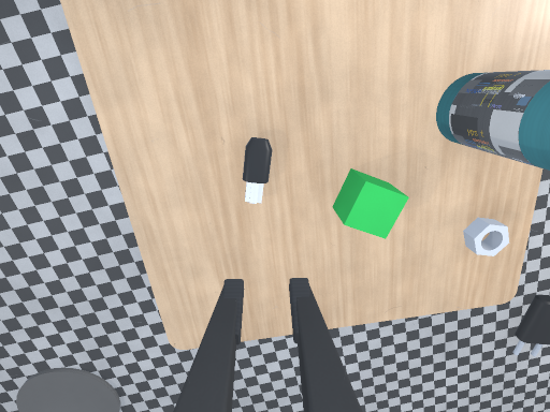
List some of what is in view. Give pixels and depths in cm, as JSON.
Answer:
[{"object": "cube", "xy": [368, 204], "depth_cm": 19.9}, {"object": "plug", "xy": [256, 168], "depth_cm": 20.5}, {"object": "bottle", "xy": [500, 114], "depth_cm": 15.8}, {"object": "nut", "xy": [491, 240], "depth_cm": 24.7}, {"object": "coaster", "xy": [67, 393], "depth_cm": 27.9}]

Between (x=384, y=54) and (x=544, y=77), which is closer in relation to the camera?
(x=544, y=77)

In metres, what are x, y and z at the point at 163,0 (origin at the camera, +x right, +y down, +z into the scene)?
(-0.063, -0.117, 0.178)

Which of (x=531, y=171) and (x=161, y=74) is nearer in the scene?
(x=161, y=74)

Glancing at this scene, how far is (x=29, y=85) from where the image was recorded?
191mm

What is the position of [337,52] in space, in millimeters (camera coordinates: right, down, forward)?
(39, -95, 194)

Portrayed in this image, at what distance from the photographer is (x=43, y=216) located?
0.221 metres

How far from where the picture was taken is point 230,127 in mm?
206

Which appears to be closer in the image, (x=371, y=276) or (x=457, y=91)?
(x=457, y=91)

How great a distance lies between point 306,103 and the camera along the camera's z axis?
20.4 centimetres

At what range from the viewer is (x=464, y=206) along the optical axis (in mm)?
240

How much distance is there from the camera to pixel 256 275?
0.818 feet

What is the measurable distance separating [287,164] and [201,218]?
0.073 meters

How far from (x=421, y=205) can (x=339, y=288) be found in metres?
0.092

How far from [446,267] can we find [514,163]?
0.094 meters

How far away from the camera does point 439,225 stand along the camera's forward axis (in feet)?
0.803

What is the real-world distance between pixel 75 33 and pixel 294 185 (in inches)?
6.31

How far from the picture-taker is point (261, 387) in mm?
299
